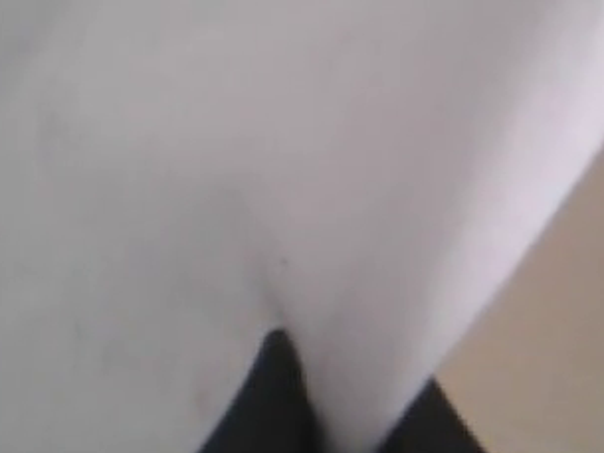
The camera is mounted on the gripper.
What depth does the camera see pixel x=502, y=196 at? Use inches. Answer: 7.3 inches
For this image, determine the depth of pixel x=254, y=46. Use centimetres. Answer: 19.7 centimetres
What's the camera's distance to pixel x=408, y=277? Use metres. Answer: 0.195 metres
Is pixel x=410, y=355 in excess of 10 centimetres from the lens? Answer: Yes
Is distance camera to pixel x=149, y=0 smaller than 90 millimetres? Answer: No
